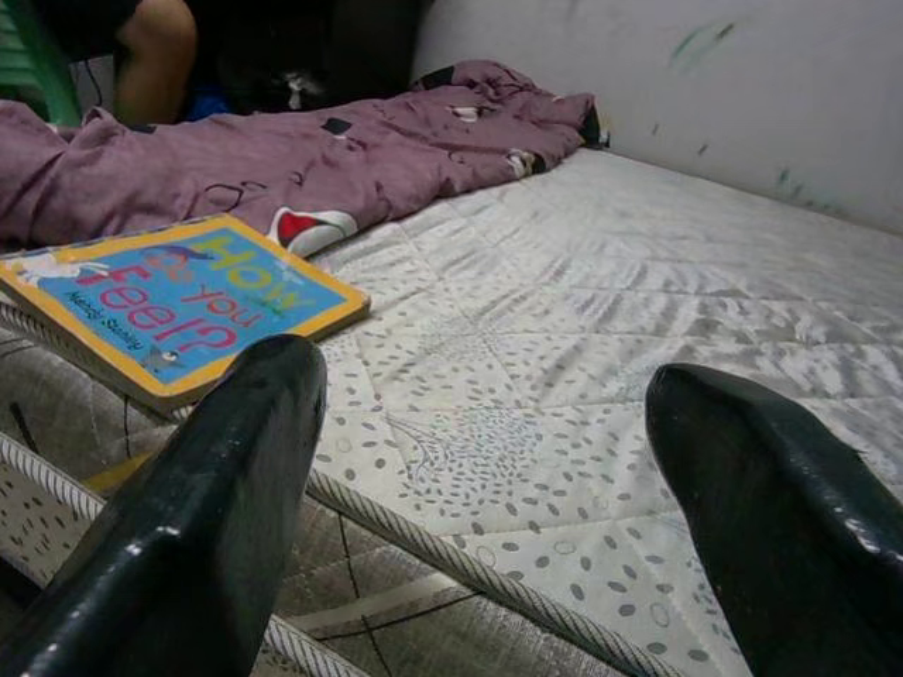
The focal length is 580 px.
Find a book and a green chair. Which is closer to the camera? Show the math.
Book: at (170, 295), depth ~ 38.7 cm
Green chair: at (30, 55), depth ~ 100.6 cm
Comparison: 38.7 < 100.6
Closer to the camera: book
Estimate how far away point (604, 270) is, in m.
0.649
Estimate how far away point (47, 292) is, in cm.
35.1
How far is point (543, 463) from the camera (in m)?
0.333
